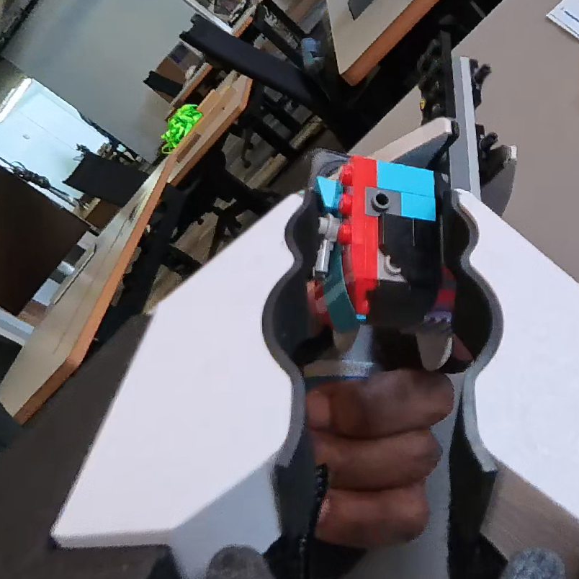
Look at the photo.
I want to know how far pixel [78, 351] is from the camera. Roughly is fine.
5 feet.
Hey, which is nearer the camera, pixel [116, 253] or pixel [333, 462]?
Pixel [333, 462] is closest.
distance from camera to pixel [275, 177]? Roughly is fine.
That's 13 feet.
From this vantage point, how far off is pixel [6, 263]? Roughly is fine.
About 8 feet from the camera.
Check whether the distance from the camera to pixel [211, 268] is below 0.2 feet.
no
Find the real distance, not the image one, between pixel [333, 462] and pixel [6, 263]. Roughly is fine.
Approximately 8 feet.
